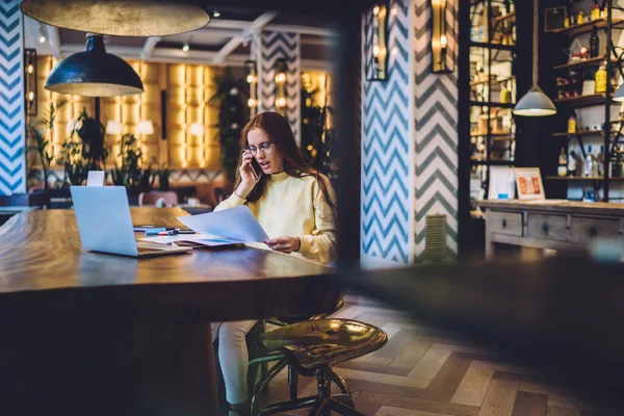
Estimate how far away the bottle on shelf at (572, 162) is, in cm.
496.7
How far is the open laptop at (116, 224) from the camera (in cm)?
128.0
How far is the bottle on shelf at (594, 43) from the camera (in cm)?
464.1
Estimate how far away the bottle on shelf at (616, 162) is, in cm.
446.5
